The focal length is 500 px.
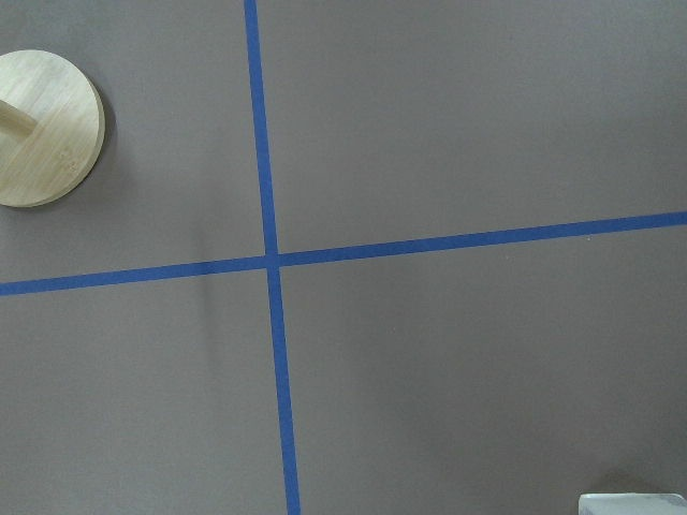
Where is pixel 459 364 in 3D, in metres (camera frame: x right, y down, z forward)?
(0.087, 0.078, 0.375)

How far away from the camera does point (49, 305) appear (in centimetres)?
39.4

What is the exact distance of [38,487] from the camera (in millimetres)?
385

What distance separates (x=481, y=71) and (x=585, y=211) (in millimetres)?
135

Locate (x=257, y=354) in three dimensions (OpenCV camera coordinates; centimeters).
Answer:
(-6.7, 7.2, 38.3)

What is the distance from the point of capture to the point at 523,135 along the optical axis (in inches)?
15.14

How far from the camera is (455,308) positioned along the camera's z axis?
14.88 inches

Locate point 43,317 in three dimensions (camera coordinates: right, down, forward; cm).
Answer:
(-23.8, 4.5, 39.4)

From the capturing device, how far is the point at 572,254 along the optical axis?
376mm

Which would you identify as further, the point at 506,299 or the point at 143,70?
the point at 143,70

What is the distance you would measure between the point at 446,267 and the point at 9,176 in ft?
1.15

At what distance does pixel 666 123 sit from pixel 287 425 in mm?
369

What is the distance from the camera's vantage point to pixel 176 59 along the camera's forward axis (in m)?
0.40

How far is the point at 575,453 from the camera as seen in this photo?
0.37m

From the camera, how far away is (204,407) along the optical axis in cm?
38.2

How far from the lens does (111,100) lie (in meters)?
0.40

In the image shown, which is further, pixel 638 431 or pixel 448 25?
pixel 448 25

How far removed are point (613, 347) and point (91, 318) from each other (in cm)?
39.9

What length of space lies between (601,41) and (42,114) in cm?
44.2

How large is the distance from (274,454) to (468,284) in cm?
19.5
